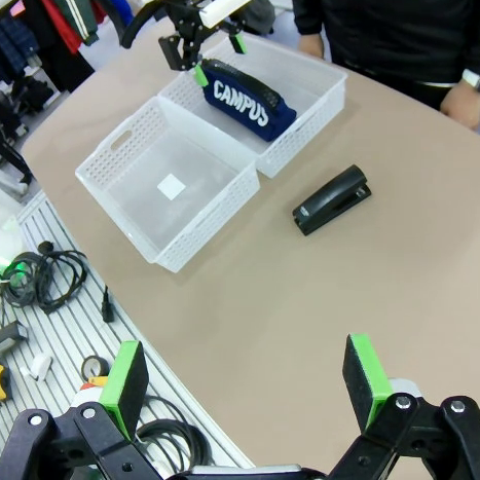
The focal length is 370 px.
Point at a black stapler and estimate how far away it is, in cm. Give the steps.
Position in the image: (347, 189)
Endpoints: (296, 223), (365, 177)
Apparent size = √((365 − 296)² + (223 − 177)²) = 83 px
Real size ≈ 11.6 cm
Distance from the camera = focal length × real size / apparent size = 370 × 11.6 / 83 = 51.7 cm
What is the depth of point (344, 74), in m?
0.545
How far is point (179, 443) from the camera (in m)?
0.569
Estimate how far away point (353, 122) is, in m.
0.592
